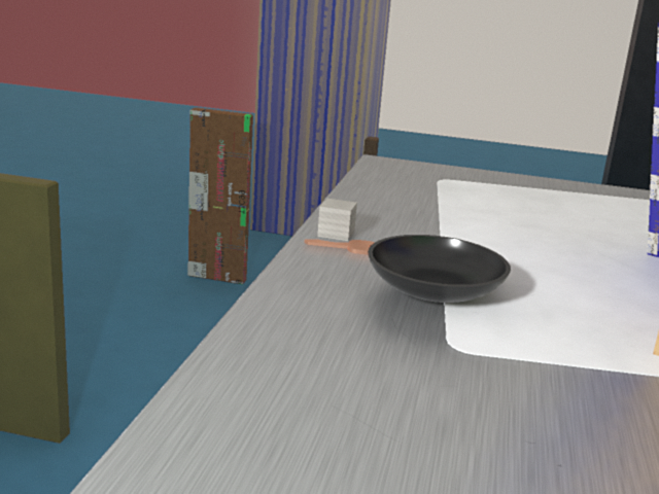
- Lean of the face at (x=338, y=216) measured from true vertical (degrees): 0
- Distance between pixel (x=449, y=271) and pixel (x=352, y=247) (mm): 78
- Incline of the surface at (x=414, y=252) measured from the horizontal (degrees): 47
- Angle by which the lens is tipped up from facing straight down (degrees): 70
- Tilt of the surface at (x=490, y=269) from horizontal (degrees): 50
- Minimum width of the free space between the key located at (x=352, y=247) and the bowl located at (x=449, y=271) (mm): 30
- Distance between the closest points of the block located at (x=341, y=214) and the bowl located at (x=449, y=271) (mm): 56
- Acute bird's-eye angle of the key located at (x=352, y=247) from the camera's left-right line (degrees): 6
